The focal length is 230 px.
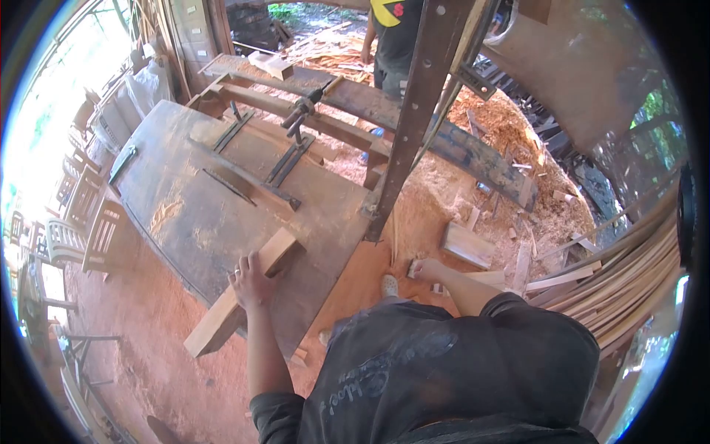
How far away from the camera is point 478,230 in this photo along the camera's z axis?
1.607 metres

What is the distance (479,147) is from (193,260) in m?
1.327

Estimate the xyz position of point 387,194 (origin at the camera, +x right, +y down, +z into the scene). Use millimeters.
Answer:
(87, -52, 566)

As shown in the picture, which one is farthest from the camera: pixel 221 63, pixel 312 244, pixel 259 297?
pixel 221 63

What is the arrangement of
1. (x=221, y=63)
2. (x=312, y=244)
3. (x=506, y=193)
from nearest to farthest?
(x=312, y=244)
(x=506, y=193)
(x=221, y=63)

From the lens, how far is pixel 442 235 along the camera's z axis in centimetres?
152.9

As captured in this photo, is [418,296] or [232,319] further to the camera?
[418,296]

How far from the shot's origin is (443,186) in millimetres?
1607

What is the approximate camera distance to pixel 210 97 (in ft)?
3.446

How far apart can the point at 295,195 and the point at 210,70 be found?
150.7 centimetres

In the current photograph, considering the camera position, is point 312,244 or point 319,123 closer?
point 312,244

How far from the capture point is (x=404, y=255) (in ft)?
4.645

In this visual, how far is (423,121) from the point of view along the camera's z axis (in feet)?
1.008

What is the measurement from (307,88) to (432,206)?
43.12 inches

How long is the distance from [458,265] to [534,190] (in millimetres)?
865

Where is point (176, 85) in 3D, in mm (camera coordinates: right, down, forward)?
(-1909, -1407, 1585)

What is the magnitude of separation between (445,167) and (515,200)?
2.685ft

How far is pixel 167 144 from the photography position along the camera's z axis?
0.821m

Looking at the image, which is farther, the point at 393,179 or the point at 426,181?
the point at 426,181

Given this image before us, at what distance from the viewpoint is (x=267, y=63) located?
1.040 m

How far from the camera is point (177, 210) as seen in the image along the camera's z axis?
71.3 centimetres

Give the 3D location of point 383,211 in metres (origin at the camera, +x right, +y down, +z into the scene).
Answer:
(0.091, -0.012, 0.663)

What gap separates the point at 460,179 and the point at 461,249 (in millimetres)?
565
